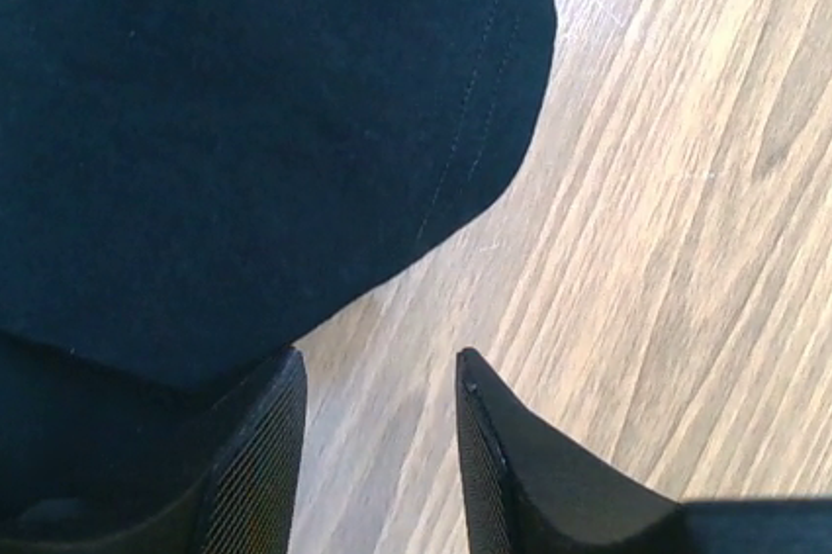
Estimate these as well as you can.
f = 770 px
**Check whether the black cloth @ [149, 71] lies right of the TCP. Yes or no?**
No.

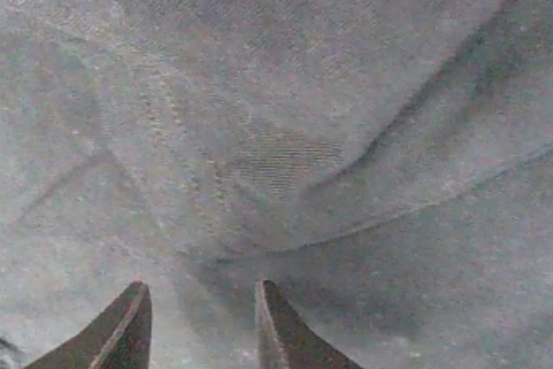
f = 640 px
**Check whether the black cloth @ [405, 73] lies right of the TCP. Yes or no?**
Yes.

